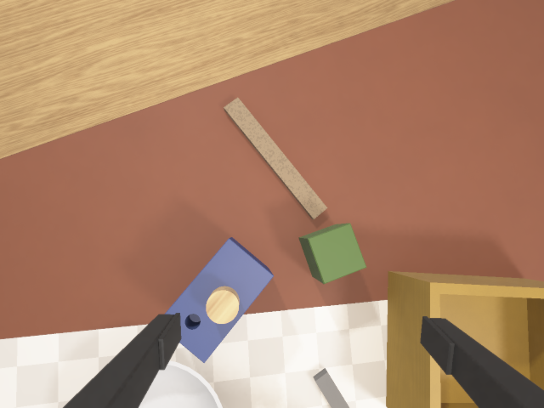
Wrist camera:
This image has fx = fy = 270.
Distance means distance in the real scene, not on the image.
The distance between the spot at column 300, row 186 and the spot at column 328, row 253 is 7.0 cm.
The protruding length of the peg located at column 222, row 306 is 1.4 cm.
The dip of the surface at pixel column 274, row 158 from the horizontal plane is 0 deg.
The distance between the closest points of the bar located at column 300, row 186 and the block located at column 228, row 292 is 6.2 cm.
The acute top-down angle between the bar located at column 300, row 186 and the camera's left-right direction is 51 deg.
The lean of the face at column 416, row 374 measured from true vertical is 0 deg.
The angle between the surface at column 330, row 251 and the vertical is 90 deg.
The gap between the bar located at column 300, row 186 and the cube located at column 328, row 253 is 1.2 cm.
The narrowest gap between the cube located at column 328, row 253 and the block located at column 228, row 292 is 3.6 cm.
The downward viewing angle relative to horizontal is 82 deg.
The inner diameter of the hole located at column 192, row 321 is 1.1 cm.
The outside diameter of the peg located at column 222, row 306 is 2.2 cm.
